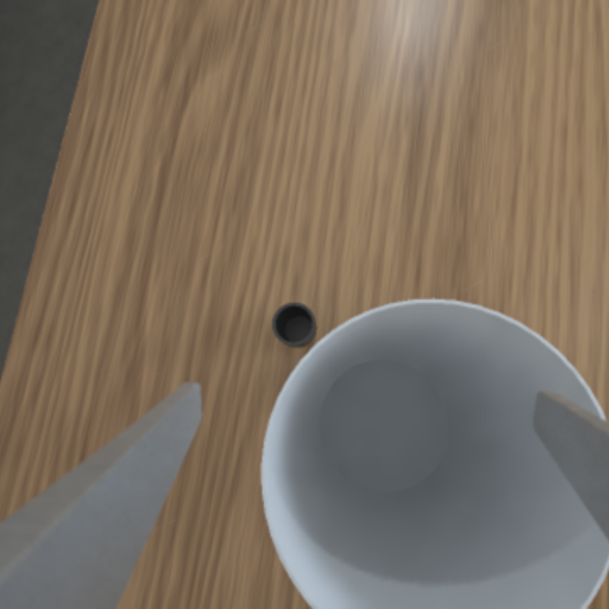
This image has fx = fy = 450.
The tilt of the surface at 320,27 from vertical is 90 degrees.
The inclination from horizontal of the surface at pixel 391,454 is 0 degrees.
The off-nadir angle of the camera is 12 degrees.
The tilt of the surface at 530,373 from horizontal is 90 degrees.
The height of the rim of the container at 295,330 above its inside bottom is 4 centimetres.
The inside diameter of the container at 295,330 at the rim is 3 centimetres.
